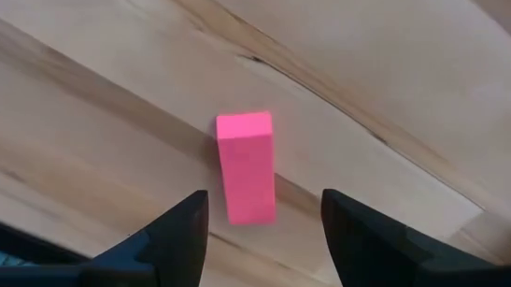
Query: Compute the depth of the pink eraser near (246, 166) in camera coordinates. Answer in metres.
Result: 0.118 m
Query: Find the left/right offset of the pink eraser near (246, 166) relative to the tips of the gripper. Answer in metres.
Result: left by 0.008 m
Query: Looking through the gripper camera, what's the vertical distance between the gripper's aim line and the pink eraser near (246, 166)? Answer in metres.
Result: up by 0.008 m
